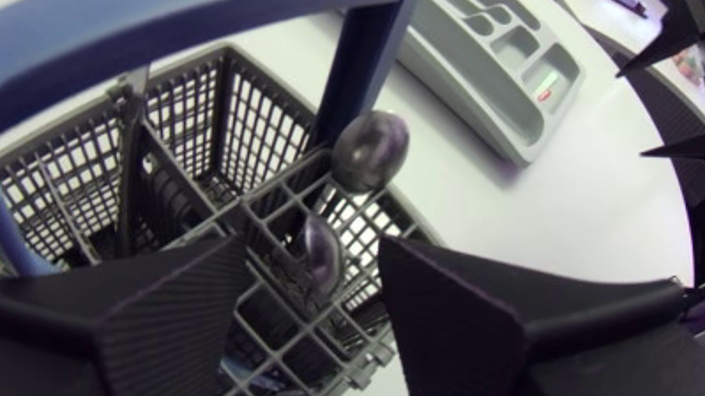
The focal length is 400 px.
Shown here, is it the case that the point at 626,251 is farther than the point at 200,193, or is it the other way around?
the point at 626,251

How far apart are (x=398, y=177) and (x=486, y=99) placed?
16.8cm

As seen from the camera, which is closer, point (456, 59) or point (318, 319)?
point (318, 319)

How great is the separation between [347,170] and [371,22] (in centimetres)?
6.0

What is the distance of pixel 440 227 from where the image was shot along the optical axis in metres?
0.32

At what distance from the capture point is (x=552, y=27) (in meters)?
0.61

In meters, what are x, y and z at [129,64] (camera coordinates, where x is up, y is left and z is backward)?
(0.018, 0.031, -0.047)

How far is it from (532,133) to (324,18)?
10.18 inches

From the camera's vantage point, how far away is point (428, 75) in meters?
0.38

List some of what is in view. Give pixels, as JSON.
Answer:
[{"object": "spoon", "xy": [318, 255]}]

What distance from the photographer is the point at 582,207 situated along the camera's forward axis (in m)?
0.39

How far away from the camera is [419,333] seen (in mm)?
82

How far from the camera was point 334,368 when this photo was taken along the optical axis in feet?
0.42

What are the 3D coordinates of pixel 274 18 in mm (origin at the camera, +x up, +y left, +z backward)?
(32, 14, -65)

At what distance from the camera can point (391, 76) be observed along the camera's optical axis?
0.39m

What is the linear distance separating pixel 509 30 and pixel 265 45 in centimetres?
30.0

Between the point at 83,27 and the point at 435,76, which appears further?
the point at 435,76

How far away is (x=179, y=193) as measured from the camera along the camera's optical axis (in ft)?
0.52
